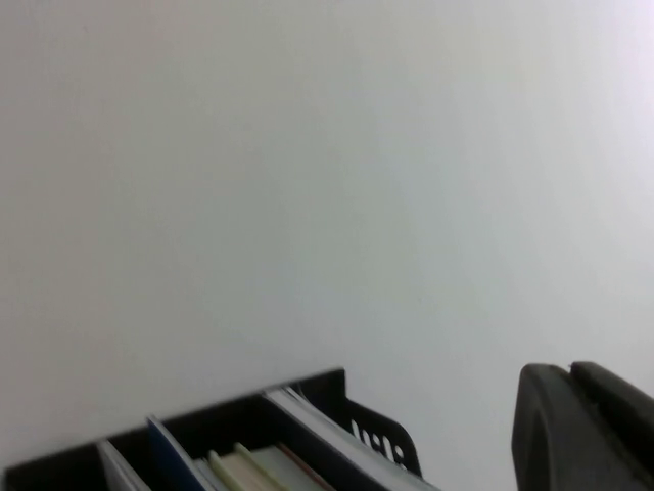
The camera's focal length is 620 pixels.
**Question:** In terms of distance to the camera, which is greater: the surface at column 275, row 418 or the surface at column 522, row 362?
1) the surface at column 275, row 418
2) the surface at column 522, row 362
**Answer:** 2)

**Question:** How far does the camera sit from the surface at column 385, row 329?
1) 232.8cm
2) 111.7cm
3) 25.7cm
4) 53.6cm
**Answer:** 4)

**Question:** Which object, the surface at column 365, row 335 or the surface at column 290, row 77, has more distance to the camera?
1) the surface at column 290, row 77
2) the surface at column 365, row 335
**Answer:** 2)

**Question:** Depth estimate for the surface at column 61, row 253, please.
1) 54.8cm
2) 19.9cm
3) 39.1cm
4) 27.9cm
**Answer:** 3)

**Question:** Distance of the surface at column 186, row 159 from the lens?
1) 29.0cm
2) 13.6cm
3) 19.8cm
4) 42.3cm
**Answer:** 4)

